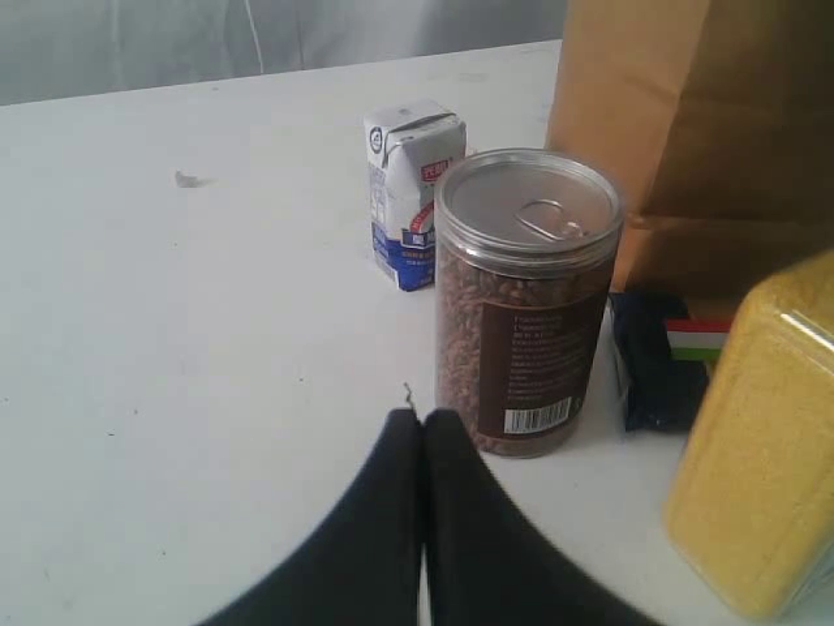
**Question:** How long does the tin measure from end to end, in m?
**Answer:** 0.139

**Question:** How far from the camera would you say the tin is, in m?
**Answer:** 0.239

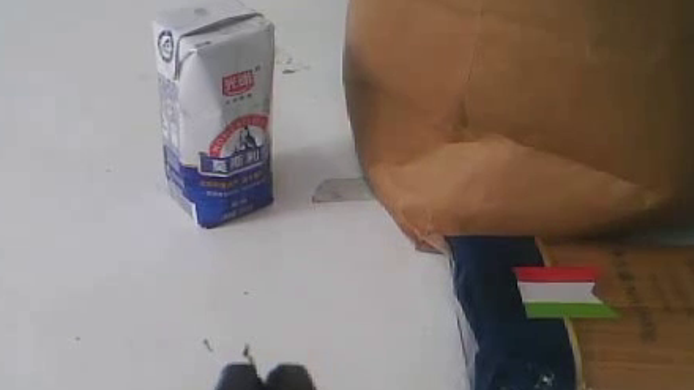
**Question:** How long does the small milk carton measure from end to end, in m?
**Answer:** 0.107

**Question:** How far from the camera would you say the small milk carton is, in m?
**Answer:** 0.353

